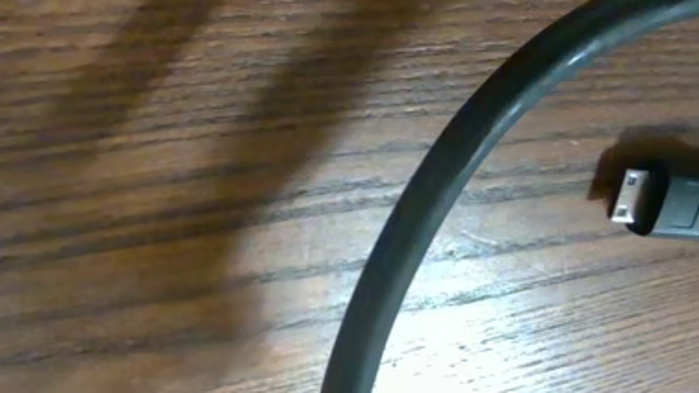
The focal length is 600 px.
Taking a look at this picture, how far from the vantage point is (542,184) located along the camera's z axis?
4.54 inches

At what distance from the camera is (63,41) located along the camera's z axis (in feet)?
0.252

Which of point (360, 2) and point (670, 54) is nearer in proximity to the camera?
point (360, 2)

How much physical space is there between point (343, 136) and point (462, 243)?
0.033 meters

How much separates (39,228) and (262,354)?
0.042m

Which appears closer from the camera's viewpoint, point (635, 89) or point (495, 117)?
point (495, 117)

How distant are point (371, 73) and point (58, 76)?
0.145ft

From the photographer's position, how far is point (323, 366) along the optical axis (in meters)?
0.110

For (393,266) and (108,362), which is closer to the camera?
(393,266)

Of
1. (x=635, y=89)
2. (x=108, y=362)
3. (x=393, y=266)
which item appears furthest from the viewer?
(x=635, y=89)

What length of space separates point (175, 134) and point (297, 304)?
0.036m

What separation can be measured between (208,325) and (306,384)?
0.024m

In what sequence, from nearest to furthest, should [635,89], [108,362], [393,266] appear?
[393,266] < [108,362] < [635,89]

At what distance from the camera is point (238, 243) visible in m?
0.095

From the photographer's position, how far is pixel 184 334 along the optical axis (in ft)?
0.318

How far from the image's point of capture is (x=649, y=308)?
0.141m

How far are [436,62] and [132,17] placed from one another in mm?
46

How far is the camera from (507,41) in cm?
10.2

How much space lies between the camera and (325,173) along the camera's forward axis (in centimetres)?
9.7

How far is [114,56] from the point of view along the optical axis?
80 millimetres

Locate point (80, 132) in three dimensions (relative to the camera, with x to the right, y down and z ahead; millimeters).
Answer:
(-36, -9, 81)

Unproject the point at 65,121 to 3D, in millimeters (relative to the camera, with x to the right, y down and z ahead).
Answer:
(-38, -10, 80)

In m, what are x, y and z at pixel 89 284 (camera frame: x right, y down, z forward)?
(-0.039, 0.013, 0.088)
